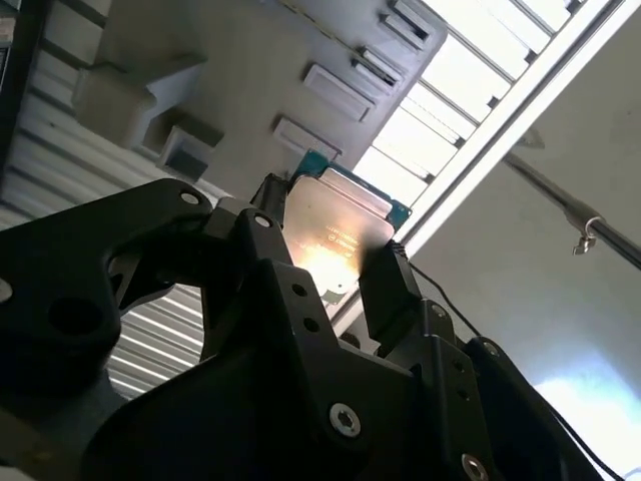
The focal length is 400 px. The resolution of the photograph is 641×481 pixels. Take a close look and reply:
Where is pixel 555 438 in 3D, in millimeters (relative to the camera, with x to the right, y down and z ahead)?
(51, 43, 86)

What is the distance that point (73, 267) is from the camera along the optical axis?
68 mm

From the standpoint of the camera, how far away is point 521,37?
298 mm

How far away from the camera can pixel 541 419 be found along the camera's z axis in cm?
9.0

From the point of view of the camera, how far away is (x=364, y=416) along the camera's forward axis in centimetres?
6.5

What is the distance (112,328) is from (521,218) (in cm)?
146.6

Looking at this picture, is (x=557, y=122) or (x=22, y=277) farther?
(x=557, y=122)

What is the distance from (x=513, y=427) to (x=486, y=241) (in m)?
1.401

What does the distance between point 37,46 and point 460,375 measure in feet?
1.207

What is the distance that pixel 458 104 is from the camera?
32.4 cm

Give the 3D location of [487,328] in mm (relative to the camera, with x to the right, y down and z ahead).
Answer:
(675, 357, 1590)

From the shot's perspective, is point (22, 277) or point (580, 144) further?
point (580, 144)

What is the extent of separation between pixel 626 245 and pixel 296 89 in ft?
1.279

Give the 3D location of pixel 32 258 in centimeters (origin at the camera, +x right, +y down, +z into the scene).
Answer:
(-4.8, 0.3, 6.6)

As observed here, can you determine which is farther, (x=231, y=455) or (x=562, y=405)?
(x=562, y=405)

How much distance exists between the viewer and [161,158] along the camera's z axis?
29.9cm

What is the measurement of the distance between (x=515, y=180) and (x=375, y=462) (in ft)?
4.502

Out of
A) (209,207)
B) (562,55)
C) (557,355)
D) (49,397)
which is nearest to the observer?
(49,397)

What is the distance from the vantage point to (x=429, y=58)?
29.9 cm

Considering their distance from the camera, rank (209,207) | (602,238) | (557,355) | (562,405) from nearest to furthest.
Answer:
1. (209,207)
2. (602,238)
3. (557,355)
4. (562,405)

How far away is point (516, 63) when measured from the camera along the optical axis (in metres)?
0.308

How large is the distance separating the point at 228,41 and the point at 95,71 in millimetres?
138

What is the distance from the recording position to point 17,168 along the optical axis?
351 millimetres
